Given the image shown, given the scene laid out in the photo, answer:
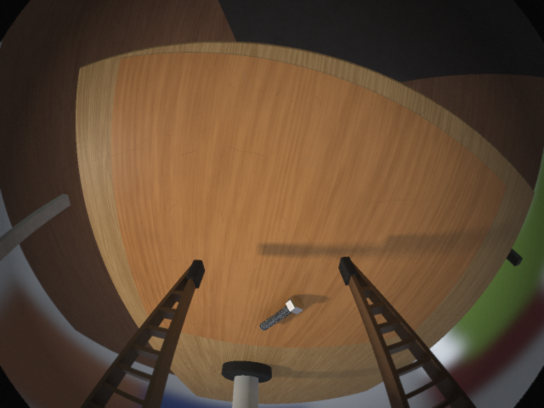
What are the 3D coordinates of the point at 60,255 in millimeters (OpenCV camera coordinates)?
(-2522, 614, 1304)

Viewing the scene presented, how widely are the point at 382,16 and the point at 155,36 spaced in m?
1.090

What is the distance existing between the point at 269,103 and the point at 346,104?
0.048 metres

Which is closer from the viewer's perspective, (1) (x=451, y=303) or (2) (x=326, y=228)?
(2) (x=326, y=228)

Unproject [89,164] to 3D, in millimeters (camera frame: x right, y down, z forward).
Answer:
(-156, -34, 115)

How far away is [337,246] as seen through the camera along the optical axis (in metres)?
0.149

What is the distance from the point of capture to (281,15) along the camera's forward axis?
0.381 m

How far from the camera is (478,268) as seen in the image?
19.3cm

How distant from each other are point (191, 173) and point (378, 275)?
190 mm

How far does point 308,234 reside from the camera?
143 millimetres

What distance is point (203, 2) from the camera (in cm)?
59.9

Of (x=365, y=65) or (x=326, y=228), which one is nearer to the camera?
(x=326, y=228)

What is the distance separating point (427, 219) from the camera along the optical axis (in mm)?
143

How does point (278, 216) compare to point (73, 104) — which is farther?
point (73, 104)

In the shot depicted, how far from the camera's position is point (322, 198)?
132 mm

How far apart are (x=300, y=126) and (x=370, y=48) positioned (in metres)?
0.680

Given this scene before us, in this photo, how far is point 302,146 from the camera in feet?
0.383
